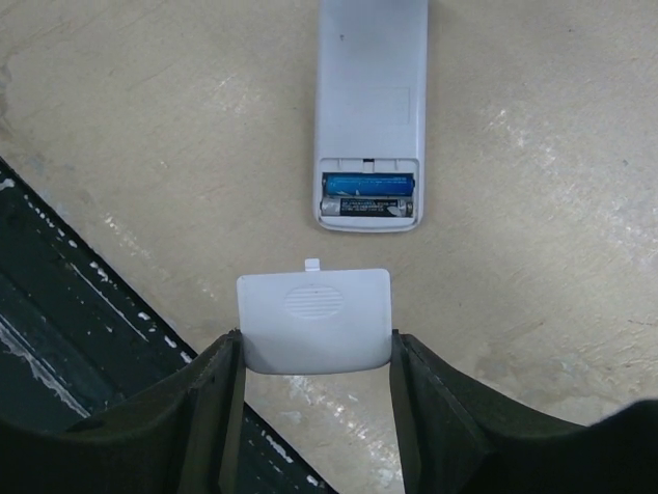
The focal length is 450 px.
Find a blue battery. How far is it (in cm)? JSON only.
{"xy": [344, 184], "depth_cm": 22.3}
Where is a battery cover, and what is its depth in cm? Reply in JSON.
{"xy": [312, 311], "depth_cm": 14.2}
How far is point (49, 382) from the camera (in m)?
0.247
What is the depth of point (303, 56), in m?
0.239
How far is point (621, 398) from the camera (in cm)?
22.4
